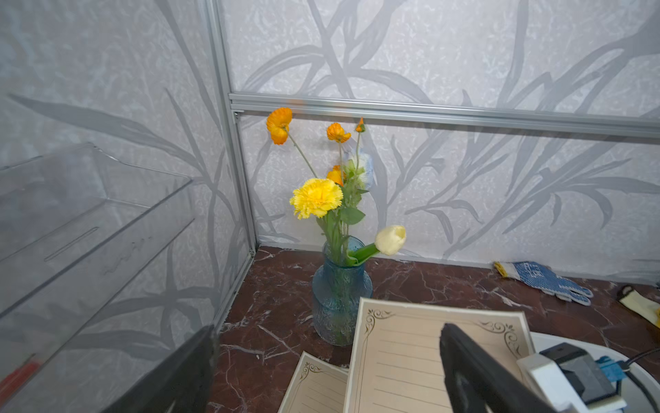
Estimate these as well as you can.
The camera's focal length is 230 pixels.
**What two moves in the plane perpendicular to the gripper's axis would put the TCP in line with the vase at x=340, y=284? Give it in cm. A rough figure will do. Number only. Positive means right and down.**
[+2, +22]

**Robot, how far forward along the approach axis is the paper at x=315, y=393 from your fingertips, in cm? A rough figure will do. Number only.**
16

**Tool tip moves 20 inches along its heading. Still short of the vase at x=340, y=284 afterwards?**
no

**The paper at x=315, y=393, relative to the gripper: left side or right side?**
left

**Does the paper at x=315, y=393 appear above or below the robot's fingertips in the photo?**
below

